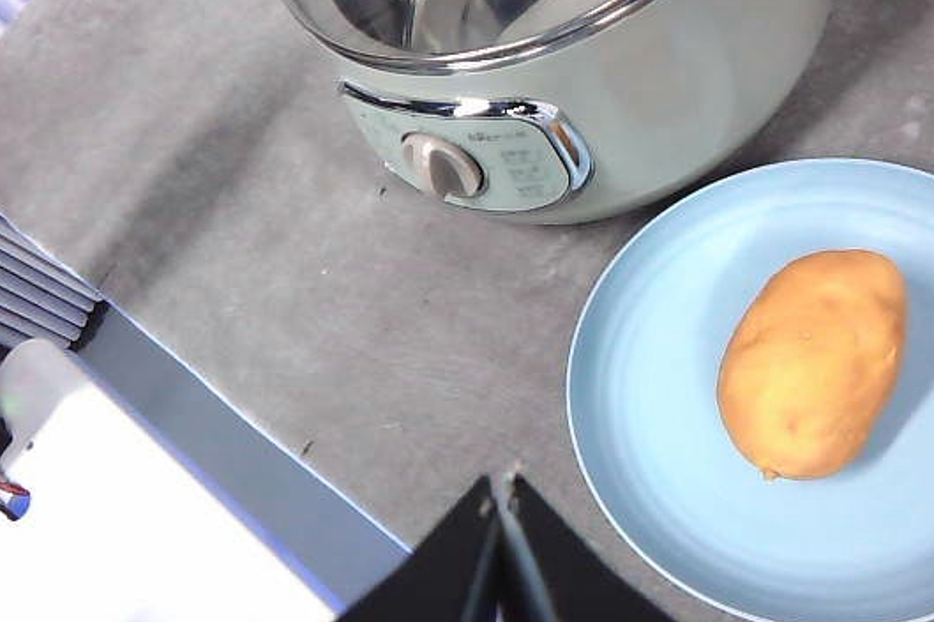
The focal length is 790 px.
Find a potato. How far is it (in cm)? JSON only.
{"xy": [814, 352], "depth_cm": 28.7}
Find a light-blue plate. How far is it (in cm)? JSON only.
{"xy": [888, 543], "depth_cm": 30.6}
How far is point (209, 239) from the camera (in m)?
0.515
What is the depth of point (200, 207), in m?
0.530
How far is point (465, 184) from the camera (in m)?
0.355
